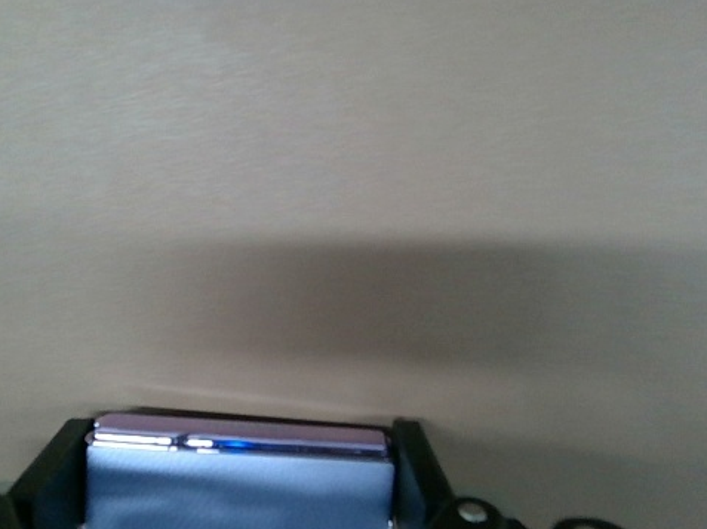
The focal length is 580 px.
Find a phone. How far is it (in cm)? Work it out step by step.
Position in the image: (205, 501)
Endpoints: (86, 499), (390, 499)
Size in pixels = 390 - 86 = 304 px
Physical size: about 7.1 cm
Depth = focal length * physical size / size in pixels = 580 * 7.1 / 304 = 13.5 cm
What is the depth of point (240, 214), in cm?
14.8
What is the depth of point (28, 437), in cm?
15.4
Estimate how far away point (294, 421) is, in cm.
15.0
